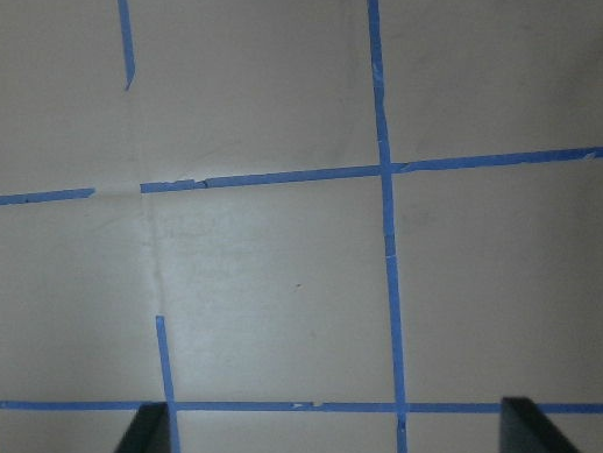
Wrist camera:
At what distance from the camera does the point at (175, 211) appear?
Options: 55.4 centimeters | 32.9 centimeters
55.4 centimeters

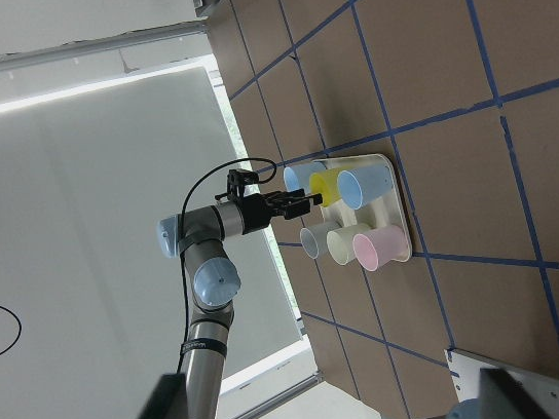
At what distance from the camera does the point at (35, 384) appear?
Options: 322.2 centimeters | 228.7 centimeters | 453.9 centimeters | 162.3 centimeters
228.7 centimeters

